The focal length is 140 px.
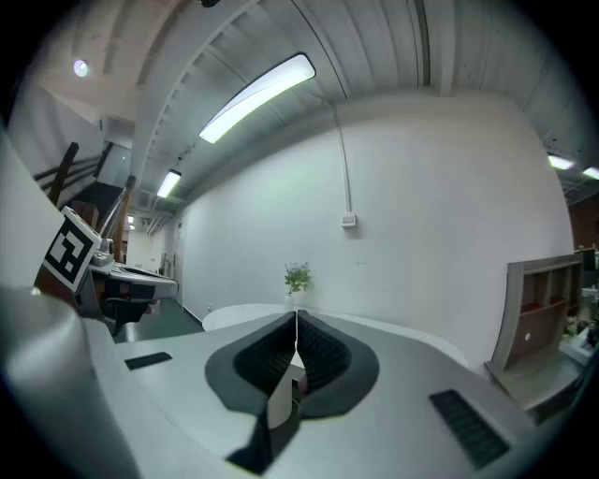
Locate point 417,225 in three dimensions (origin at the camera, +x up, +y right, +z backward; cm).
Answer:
(8.6, 64.3, -62.4)

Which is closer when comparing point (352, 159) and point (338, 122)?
point (352, 159)

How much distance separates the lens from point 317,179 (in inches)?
39.44

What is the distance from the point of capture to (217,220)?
176.7cm

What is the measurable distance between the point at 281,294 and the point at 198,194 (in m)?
2.783

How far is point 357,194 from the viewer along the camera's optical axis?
32.71 inches

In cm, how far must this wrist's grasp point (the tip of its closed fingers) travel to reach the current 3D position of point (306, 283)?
86.0

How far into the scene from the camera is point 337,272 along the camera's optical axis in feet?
2.740

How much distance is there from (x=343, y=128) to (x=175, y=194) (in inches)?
163.51

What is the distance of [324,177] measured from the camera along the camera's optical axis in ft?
3.193

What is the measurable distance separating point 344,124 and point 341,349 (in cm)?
138.6

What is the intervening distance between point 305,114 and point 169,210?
5019mm

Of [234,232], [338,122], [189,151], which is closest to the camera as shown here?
[338,122]

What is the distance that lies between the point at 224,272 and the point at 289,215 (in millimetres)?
1050

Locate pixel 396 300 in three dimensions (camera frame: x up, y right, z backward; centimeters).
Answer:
(-31.5, 52.3, -63.3)

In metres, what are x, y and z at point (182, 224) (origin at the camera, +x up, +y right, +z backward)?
(0.447, -2.912, -2.946)

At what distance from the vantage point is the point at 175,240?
10.388 feet

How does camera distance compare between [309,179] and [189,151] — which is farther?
[189,151]

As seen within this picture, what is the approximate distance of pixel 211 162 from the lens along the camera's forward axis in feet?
6.524

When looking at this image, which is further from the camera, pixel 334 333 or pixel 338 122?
pixel 338 122

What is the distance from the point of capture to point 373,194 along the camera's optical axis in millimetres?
774

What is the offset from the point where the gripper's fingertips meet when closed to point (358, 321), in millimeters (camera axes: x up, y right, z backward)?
(-359, 321, -535)

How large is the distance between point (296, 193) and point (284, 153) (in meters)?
0.516

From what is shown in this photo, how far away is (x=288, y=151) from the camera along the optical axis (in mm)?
1221

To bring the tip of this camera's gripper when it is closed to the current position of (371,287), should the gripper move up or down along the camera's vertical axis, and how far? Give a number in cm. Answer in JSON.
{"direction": "down", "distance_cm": 20.4}

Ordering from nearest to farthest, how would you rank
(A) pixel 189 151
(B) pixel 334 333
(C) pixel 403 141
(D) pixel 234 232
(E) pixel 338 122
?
(B) pixel 334 333 < (C) pixel 403 141 < (E) pixel 338 122 < (D) pixel 234 232 < (A) pixel 189 151

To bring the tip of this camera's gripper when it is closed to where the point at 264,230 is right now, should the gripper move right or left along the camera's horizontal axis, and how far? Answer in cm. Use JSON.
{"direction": "left", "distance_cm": 29.2}
